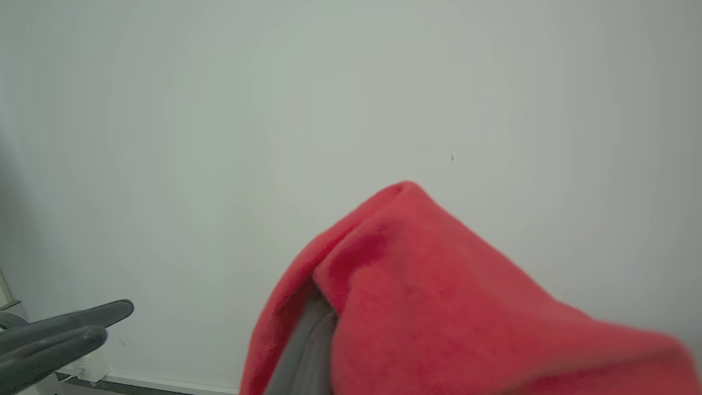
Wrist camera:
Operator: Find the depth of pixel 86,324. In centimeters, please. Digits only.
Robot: 16.5
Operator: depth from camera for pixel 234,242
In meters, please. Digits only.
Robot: 0.643
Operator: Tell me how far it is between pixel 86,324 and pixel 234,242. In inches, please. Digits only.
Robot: 19.2
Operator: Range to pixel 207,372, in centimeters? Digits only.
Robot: 74.8
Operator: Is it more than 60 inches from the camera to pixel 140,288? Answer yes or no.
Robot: no
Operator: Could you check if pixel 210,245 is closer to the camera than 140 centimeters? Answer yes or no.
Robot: yes
